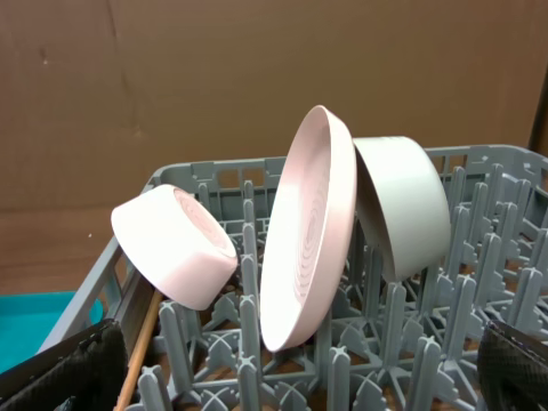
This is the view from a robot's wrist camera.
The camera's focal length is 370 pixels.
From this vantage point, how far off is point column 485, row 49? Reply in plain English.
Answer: 54 centimeters or so.
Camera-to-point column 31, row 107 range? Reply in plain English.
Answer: Point column 31, row 107 sits about 55 centimeters away.
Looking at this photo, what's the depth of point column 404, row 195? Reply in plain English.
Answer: Looks like 24 centimeters.
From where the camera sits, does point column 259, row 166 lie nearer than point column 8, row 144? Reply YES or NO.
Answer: YES
